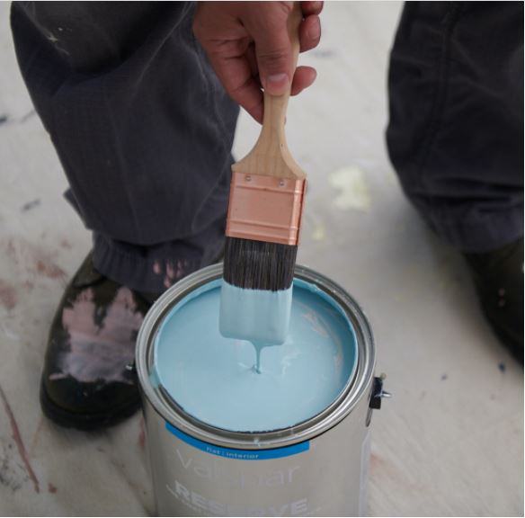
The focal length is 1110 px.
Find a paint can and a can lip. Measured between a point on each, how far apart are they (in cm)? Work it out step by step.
Paint can: pixel (258, 457), depth ≈ 76.5 cm
Can lip: pixel (269, 436), depth ≈ 76.6 cm
Offset across the image ≈ 1.6 cm
Depth offset = 76.6 - 76.5 = 0.1 cm
Total distance = √(offset across the image² + depth offset²) = √(1.6² + 0.1²) = 1.6 cm
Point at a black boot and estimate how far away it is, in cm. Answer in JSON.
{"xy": [93, 352], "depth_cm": 102.5}
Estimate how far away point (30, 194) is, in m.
1.231
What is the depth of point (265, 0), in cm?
72.9
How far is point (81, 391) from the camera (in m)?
0.999
